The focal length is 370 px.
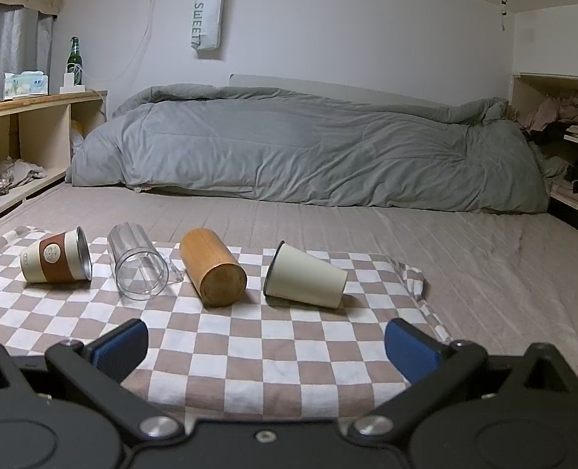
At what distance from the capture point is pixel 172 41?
4.450ft

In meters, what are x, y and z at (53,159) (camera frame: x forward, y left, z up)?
(1.158, 0.887, 0.284)

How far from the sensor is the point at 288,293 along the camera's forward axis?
1.635 ft

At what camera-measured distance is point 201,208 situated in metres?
1.07

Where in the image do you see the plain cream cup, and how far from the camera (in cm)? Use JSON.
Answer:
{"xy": [306, 276], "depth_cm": 48.9}

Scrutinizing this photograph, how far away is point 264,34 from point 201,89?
36.2 cm

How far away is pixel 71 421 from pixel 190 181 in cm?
115.3

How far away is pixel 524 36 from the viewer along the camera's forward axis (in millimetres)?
1340

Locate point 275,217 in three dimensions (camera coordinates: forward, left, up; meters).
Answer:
(1.069, 0.039, 0.050)

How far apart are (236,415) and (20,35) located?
1.55 m

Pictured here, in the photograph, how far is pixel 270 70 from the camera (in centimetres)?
145.1

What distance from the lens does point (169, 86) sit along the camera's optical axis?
4.423 ft

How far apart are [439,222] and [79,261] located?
1.05 m

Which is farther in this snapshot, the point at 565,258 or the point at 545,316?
the point at 565,258

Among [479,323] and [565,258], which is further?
[565,258]

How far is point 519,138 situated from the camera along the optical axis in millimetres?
1385

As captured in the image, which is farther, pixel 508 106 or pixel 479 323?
pixel 508 106

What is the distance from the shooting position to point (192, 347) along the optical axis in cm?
40.3
